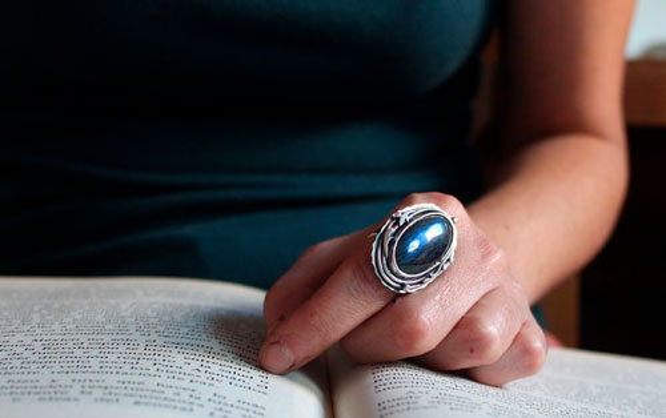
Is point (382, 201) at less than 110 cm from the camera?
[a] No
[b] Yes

[b]

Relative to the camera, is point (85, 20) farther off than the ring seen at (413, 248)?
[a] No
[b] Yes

[b]

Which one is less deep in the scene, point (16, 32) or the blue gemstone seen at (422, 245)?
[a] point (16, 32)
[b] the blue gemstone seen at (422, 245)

[b]

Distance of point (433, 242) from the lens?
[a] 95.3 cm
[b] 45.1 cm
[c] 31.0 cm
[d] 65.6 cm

[c]

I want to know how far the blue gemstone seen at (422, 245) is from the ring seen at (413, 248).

0.3 cm

